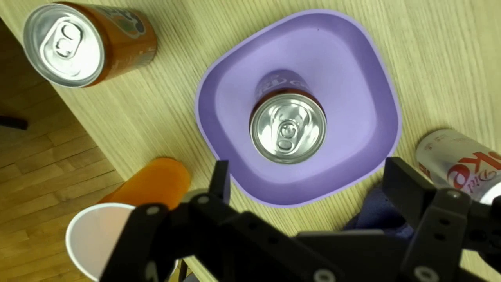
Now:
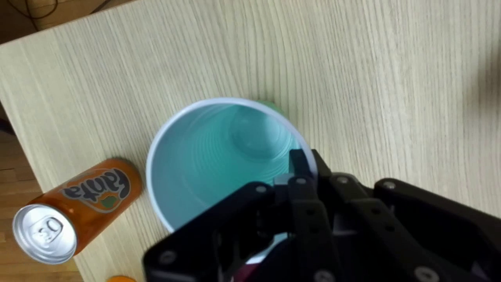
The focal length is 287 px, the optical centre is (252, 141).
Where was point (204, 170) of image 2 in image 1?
out of view
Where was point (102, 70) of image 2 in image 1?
out of view
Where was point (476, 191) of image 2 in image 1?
out of view
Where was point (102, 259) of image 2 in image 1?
[135, 142]
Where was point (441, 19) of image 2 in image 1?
out of view
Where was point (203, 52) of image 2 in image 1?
out of view
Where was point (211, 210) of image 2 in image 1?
on the gripper
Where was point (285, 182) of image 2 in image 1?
on the gripper
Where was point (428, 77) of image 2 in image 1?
out of view
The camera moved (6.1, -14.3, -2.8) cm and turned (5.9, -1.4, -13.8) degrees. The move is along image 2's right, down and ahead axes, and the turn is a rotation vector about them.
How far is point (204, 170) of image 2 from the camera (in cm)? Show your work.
In image 1: out of view, so can't triangulate
Estimated depth ≈ 21.5 cm
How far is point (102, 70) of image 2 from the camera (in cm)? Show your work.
In image 1: out of view, so can't triangulate
Estimated depth ≈ 29.1 cm
